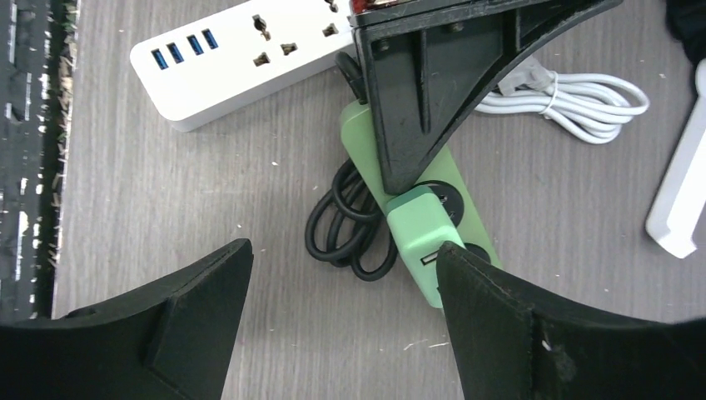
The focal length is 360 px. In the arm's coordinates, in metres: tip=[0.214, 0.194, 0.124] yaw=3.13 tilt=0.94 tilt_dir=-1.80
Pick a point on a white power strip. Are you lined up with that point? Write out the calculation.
White power strip: at (229, 58)
Spot straight below the gripper: (298, 234)
Offset right in the picture ≈ -0.048 m
Offset up in the picture ≈ 0.107 m
Picture right, in the arm's axes = (cos(yaw), sin(yaw)) = (cos(3.13), sin(3.13)) = (-1.000, 0.012)
Picture up, in the arm's axes = (-sin(yaw), cos(yaw)) = (-0.012, -1.000)
Move = offset right * picture right + offset up * picture up = -0.048 * (-1.000, 0.012) + 0.107 * (-0.012, -1.000) = (0.047, -0.108) m
Goal = tip + move = (0.214, 0.194) + (0.047, -0.108) = (0.261, 0.086) m
Length of the move = sqrt(0.047^2 + (-0.108)^2) = 0.118 m
Lined up (within 0.02 m)? 0.118 >= 0.02, so no
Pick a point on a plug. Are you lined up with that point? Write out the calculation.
Plug: at (422, 228)
Spot straight below the gripper: (298, 234)
Offset right in the picture ≈ 0.033 m
Offset up in the picture ≈ 0.007 m
Picture right, in the arm's axes = (cos(yaw), sin(yaw)) = (cos(3.13), sin(3.13)) = (-1.000, 0.012)
Picture up, in the arm's axes = (-sin(yaw), cos(yaw)) = (-0.012, -1.000)
Move = offset right * picture right + offset up * picture up = 0.033 * (-1.000, 0.012) + 0.007 * (-0.012, -1.000) = (-0.033, -0.007) m
Goal = tip + move = (0.214, 0.194) + (-0.033, -0.007) = (0.181, 0.187) m
Length of the move = sqrt((-0.033)^2 + (-0.007)^2) = 0.034 m
Lined up (within 0.02 m)? 0.034 >= 0.02, so no
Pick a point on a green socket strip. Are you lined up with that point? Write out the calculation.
Green socket strip: at (356, 118)
Spot straight below the gripper: (298, 234)
Offset right in the picture ≈ 0.012 m
Offset up in the picture ≈ 0.059 m
Picture right, in the arm's axes = (cos(yaw), sin(yaw)) = (cos(3.13), sin(3.13)) = (-1.000, 0.012)
Picture up, in the arm's axes = (-sin(yaw), cos(yaw)) = (-0.012, -1.000)
Move = offset right * picture right + offset up * picture up = 0.012 * (-1.000, 0.012) + 0.059 * (-0.012, -1.000) = (-0.013, -0.059) m
Goal = tip + move = (0.214, 0.194) + (-0.013, -0.059) = (0.201, 0.135) m
Length of the move = sqrt((-0.013)^2 + (-0.059)^2) = 0.060 m
Lined up (within 0.02 m)? 0.060 >= 0.02, so no
